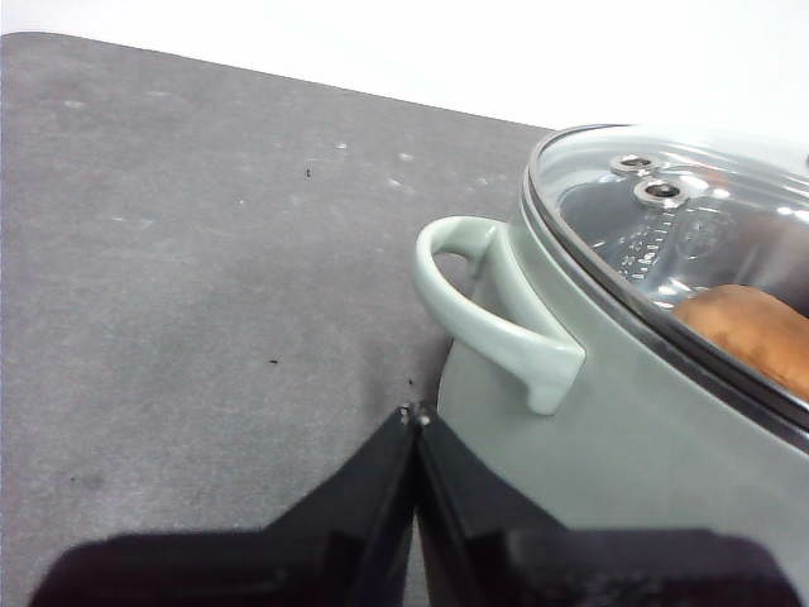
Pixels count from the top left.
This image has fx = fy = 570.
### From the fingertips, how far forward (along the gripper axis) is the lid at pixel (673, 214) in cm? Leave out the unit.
15.1

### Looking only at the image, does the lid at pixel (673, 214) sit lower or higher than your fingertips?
higher

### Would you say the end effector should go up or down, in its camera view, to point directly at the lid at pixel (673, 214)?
up

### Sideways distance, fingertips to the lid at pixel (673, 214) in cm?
right 12.1

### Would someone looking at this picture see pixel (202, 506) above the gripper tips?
no

